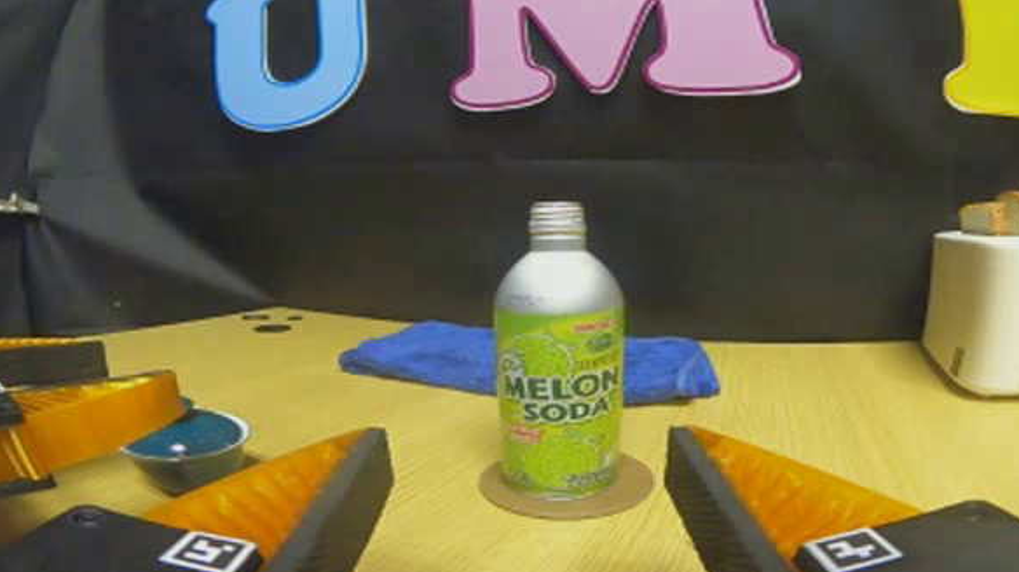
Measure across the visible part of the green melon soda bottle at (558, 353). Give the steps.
Real size: about 6.6 cm
Edges: (494, 353), (623, 353)
Size in the image = 623 - 494 = 129 px
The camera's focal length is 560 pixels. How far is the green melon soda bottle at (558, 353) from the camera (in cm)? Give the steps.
Distance from the camera = focal length * real size / size in the image = 560 * 6.6 / 129 = 28.7 cm
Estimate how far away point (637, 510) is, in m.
0.278
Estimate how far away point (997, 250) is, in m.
0.317
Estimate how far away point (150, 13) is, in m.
0.720
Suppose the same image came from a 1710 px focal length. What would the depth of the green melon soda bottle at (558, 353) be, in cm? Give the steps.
Distance from the camera = focal length * real size / size in the image = 1710 * 6.6 / 129 = 87.5 cm
